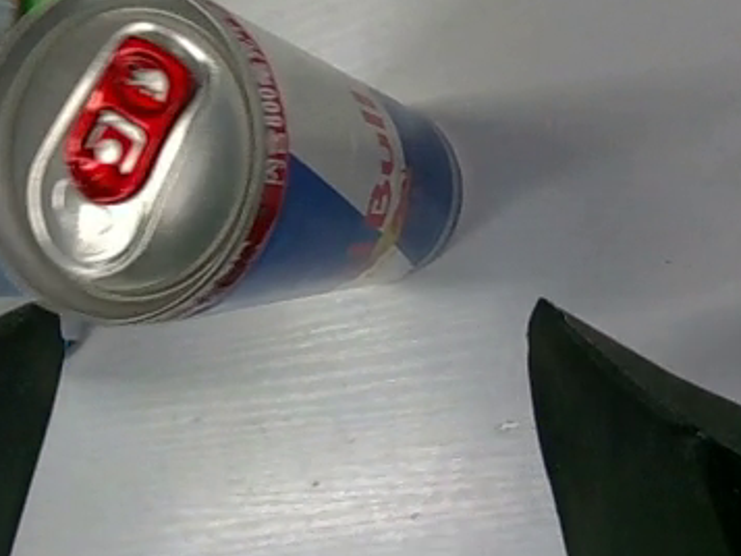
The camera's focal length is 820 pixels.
I want to know the distance between the gripper fingertips and the can at (200, 156). [cm]
roughly 4.3 cm
